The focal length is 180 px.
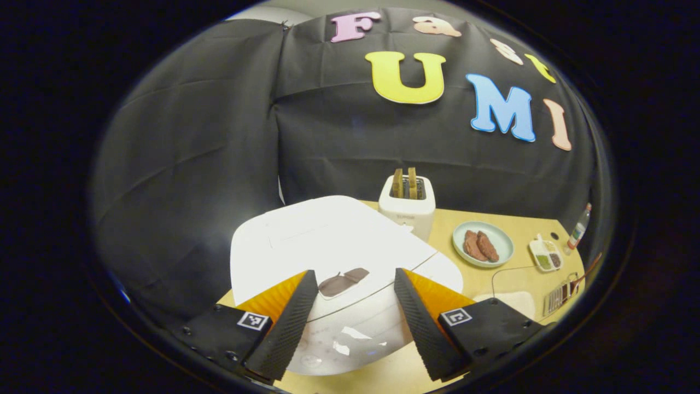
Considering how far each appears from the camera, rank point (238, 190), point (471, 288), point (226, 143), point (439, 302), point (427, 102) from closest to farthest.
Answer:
1. point (439, 302)
2. point (471, 288)
3. point (427, 102)
4. point (226, 143)
5. point (238, 190)

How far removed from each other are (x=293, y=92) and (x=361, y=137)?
48.9 centimetres

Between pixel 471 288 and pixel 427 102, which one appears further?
pixel 427 102

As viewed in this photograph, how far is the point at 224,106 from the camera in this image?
0.547 metres

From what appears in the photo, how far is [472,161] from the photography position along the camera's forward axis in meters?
0.578

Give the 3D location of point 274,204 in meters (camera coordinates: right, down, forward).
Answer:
(-0.463, 0.035, 0.978)

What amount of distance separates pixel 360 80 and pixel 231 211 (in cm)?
93.3

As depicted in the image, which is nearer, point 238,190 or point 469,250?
point 469,250

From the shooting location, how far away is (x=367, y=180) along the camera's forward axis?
0.801 m

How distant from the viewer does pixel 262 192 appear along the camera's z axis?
0.890 metres

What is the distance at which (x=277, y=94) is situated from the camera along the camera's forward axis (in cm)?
77.0

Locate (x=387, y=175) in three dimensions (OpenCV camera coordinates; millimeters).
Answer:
(160, -118, 759)

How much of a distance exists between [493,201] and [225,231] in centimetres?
128.1

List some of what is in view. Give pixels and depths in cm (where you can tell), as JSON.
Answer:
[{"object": "white rice cooker", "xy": [328, 246]}, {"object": "white toaster", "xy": [407, 203], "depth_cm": 39.7}, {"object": "holder", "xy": [559, 296]}, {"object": "dark button", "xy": [343, 282]}]

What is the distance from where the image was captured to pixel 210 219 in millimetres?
624

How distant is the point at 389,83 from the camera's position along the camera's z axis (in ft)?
1.844

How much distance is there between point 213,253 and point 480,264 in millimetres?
1084

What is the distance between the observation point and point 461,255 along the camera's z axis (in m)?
0.392
